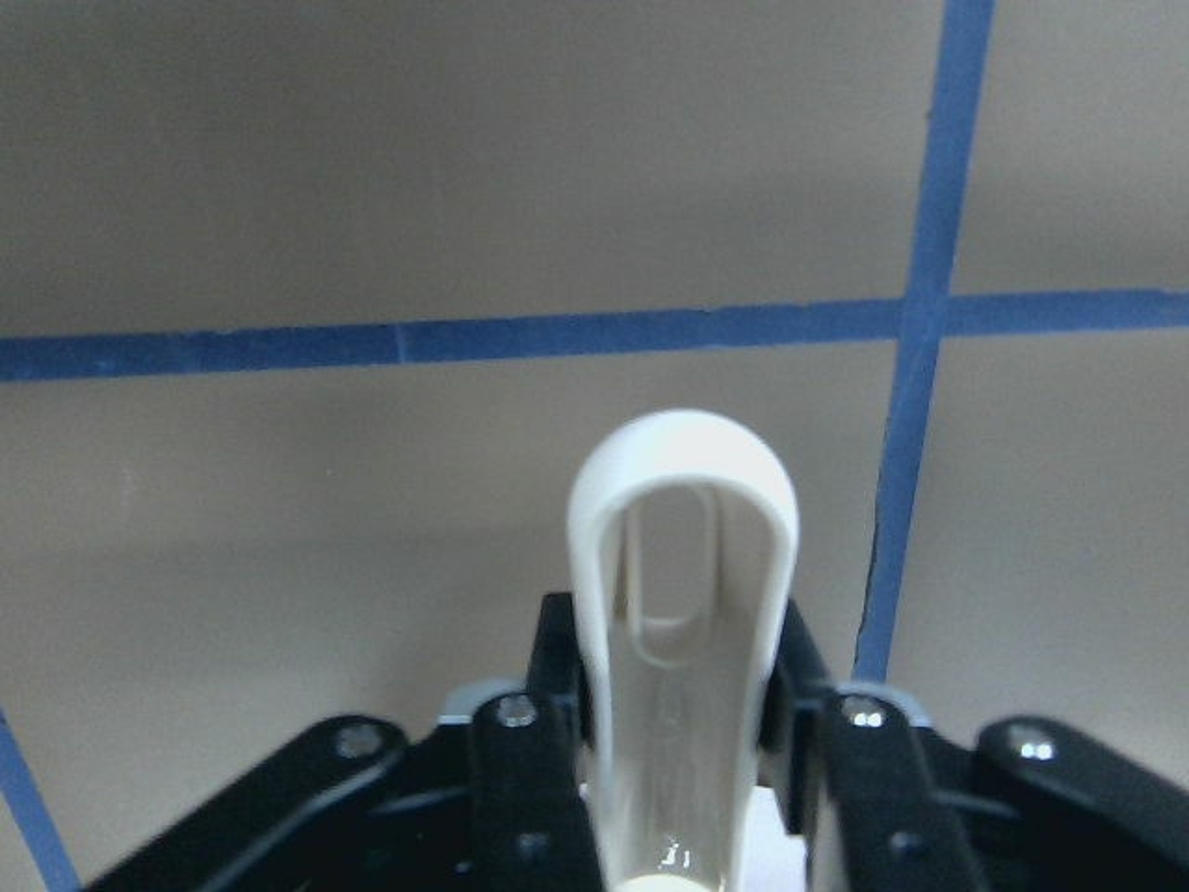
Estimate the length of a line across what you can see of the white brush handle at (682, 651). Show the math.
Actual span ≈ 3.0 cm
Edges: (582, 651), (773, 651)
Span in pixels = 773 - 582 = 191 px
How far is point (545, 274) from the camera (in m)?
0.188
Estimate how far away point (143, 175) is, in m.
0.174
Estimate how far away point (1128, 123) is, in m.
0.181
